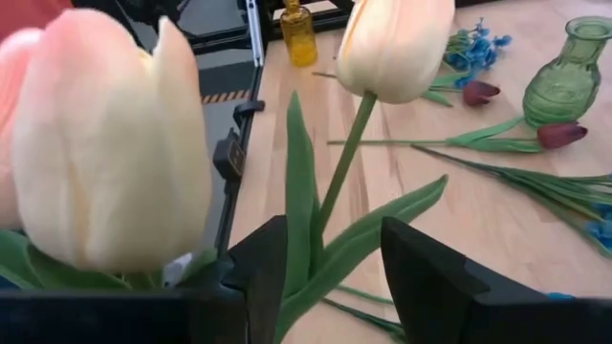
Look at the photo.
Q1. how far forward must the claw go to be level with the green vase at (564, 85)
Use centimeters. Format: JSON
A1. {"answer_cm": 29.4}

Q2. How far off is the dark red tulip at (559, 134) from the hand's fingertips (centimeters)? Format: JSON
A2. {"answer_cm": 41.3}

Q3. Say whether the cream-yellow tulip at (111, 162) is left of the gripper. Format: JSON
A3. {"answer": true}

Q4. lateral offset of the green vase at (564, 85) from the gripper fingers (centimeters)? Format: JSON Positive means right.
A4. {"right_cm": 30.4}

